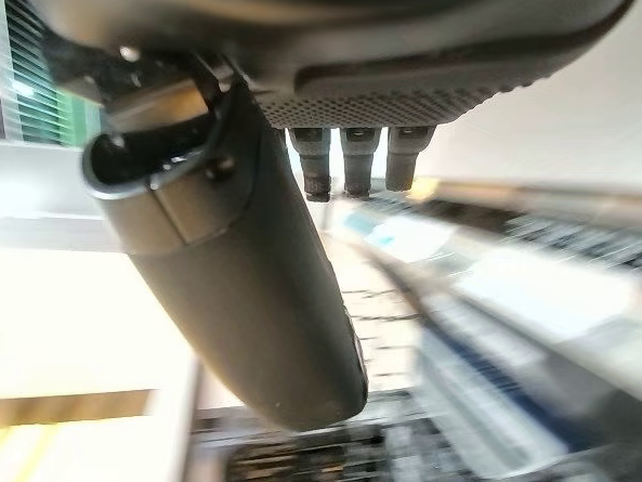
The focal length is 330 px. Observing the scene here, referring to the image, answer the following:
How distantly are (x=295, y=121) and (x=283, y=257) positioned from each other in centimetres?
4.1

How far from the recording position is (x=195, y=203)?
5.1 cm

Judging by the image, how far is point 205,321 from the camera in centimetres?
6.5

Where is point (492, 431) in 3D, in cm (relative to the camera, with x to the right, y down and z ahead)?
(15.4, 17.1, 28.6)

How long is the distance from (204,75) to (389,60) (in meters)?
0.028

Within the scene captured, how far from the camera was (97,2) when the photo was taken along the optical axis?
0.042 meters

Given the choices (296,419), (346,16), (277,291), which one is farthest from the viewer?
(296,419)

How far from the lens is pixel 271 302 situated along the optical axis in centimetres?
6.5

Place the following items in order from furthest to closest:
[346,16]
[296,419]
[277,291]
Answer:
1. [296,419]
2. [277,291]
3. [346,16]

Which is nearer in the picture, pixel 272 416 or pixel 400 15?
pixel 400 15

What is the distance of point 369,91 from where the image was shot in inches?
2.49

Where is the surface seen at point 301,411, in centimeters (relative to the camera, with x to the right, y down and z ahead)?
(-0.5, 4.6, 8.7)

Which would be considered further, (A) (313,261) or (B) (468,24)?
(A) (313,261)

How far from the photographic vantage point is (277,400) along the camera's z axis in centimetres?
8.2

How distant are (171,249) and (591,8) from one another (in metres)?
0.073

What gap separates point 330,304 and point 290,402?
0.029m

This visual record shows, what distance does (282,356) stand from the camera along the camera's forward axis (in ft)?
0.241

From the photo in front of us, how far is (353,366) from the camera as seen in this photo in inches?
3.61

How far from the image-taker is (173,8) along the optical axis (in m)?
0.041

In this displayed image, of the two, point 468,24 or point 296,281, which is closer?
point 468,24

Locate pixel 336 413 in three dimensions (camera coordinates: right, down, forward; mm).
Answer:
(4, 50, 93)
